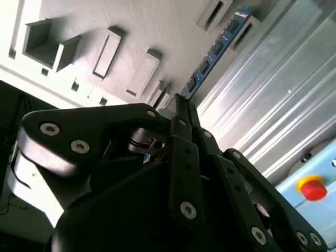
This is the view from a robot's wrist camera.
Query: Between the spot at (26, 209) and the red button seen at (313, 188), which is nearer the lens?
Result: red button seen at (313, 188)
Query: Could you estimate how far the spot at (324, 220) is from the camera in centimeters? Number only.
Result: 34.7
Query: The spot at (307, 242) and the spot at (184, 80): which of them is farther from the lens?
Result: spot at (184, 80)
